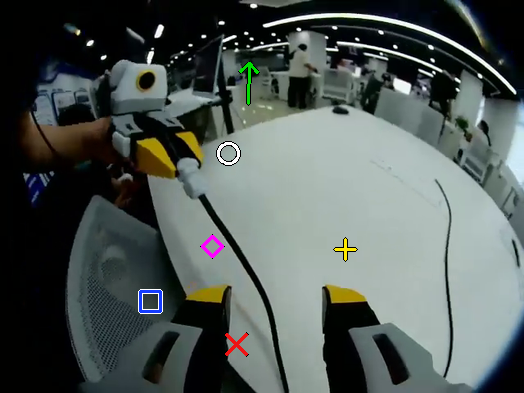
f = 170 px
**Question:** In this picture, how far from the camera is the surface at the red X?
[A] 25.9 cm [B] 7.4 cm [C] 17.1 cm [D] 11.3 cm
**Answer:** C

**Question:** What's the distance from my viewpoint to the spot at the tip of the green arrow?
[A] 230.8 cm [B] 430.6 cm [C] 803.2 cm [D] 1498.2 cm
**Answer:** B

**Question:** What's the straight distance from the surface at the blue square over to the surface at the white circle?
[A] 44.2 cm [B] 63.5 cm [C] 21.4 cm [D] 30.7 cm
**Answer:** A

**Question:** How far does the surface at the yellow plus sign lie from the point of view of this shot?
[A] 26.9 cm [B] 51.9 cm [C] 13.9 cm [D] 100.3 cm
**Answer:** A

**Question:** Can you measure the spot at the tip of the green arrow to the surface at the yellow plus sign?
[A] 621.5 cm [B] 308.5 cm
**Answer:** A

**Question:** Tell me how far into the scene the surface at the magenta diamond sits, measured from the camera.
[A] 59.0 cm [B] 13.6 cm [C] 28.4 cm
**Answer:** C

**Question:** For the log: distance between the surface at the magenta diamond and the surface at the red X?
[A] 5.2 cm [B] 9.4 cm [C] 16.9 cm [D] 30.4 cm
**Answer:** C

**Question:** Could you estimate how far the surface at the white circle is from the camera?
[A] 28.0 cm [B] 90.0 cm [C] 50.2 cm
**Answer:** C

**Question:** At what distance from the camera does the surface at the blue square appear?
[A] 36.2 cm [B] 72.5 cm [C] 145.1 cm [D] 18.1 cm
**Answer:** D

